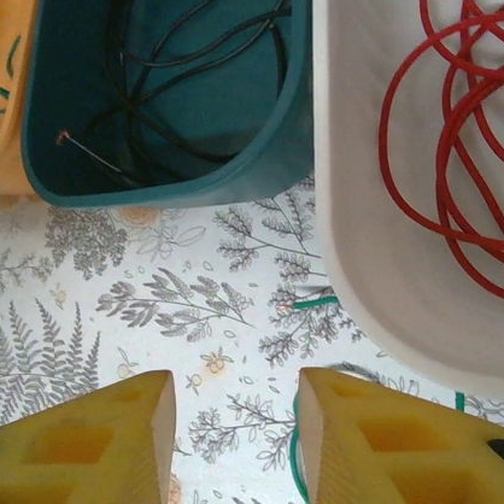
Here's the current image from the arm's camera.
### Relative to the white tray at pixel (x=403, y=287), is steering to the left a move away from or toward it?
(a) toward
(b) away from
(b)

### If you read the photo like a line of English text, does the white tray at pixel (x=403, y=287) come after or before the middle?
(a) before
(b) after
(b)

